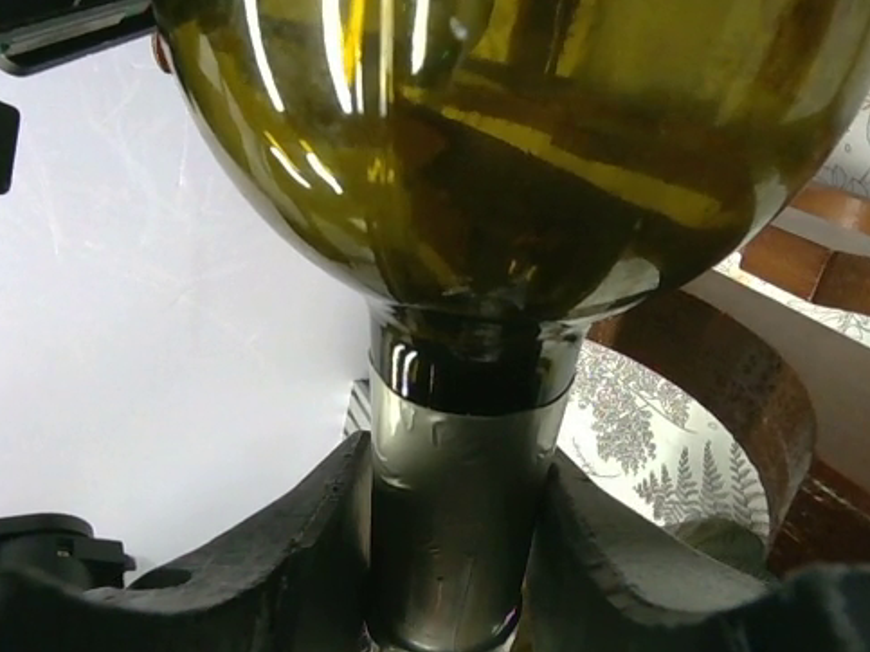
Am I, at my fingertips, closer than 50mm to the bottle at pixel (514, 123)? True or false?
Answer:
false
